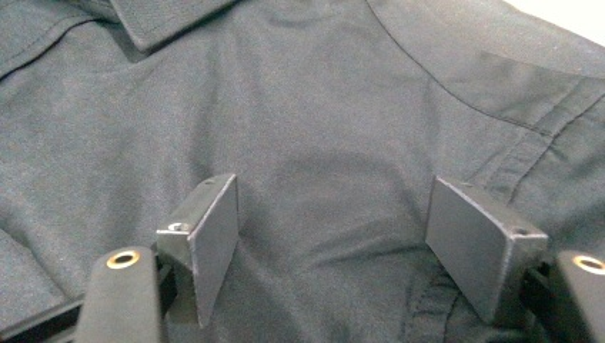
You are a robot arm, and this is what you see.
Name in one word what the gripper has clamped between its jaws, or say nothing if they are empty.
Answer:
Nothing
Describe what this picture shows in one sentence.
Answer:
Two open gripper jaws are positioned over a wrinkled dark grey garment with stitched seams and what looks like a collar at the upper left.
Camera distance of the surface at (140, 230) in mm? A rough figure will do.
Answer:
127
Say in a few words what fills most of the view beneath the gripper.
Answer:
Dark grey fabric with stitched seams
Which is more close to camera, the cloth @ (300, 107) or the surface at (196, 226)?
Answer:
surface at (196, 226)
